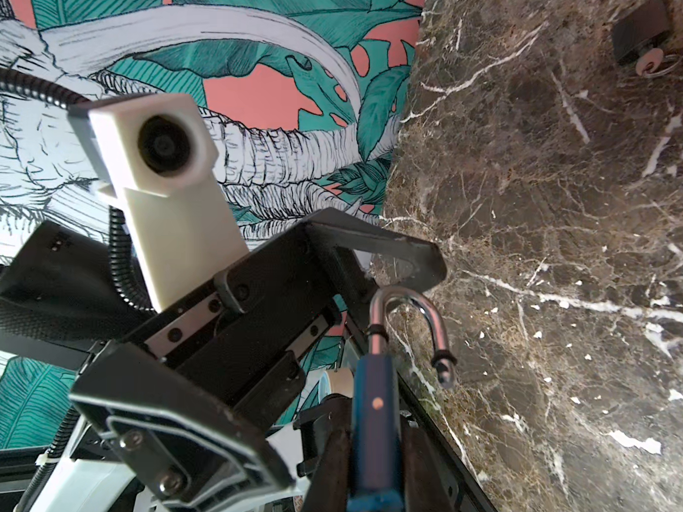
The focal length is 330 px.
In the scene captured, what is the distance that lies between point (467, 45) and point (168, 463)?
0.494m

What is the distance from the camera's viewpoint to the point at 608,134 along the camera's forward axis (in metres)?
0.240

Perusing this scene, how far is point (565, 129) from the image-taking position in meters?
0.275

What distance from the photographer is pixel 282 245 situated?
0.176 meters

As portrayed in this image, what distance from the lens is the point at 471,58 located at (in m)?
0.412

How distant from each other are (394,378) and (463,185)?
352 millimetres

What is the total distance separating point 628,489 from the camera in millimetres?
205

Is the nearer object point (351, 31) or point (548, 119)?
point (548, 119)

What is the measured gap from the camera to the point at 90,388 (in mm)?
111

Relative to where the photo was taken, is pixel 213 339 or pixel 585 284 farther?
pixel 585 284

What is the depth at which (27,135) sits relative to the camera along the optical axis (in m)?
0.498

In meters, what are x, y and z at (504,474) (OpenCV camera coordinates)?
(0.154, 0.192, 0.299)

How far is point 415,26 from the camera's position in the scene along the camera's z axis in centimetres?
60.9

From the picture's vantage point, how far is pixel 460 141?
0.416 meters

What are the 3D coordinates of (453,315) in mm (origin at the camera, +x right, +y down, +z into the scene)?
(137, 69, 394)

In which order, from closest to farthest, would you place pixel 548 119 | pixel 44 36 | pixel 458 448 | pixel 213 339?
pixel 213 339 < pixel 548 119 < pixel 458 448 < pixel 44 36

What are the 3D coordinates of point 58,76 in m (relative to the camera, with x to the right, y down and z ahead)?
(-0.377, -0.227, 0.489)

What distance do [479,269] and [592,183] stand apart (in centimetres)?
13.8

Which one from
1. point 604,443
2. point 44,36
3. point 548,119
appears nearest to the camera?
point 604,443

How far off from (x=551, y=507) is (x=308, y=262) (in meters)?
0.272

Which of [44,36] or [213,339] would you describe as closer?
[213,339]

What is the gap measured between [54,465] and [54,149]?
417 millimetres

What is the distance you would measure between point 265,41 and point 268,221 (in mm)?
273
